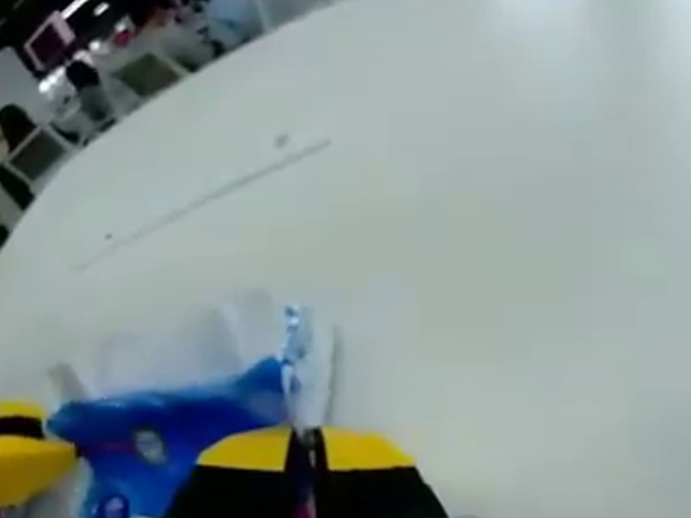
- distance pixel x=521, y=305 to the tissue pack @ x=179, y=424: 0.141 m
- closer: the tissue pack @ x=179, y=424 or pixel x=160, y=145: the tissue pack @ x=179, y=424
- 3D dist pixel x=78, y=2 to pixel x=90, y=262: 5.837 m
